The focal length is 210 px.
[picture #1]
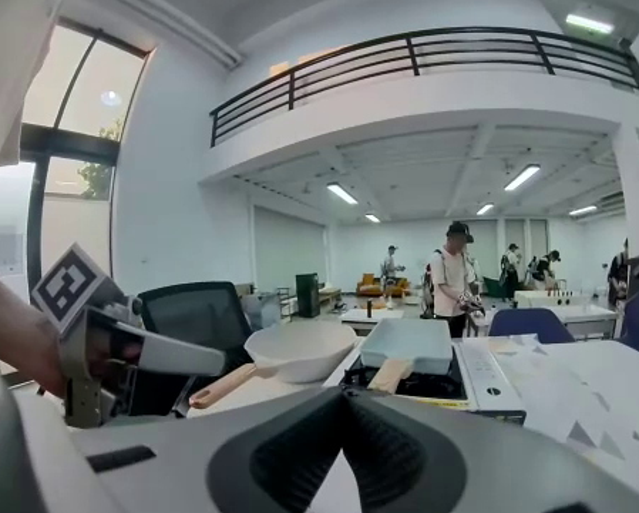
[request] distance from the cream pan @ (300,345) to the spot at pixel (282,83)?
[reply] Best guess: 342 centimetres.
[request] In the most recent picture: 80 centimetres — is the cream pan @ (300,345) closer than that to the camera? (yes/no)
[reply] yes
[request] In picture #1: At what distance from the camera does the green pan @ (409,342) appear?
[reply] Approximately 36 centimetres.
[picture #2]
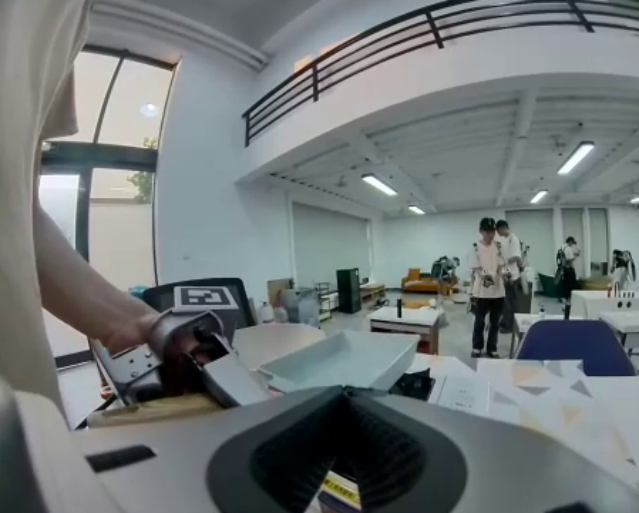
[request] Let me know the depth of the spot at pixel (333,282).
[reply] Close to 523 centimetres.
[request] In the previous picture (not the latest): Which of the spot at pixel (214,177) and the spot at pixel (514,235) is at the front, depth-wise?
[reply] the spot at pixel (214,177)
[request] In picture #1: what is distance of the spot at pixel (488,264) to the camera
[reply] 484 centimetres.
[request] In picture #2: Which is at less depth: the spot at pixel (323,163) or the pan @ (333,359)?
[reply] Closer: the pan @ (333,359)
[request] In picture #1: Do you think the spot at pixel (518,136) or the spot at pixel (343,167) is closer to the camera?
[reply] It's the spot at pixel (518,136).
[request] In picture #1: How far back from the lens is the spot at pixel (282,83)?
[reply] The spot at pixel (282,83) sits about 265 centimetres away.
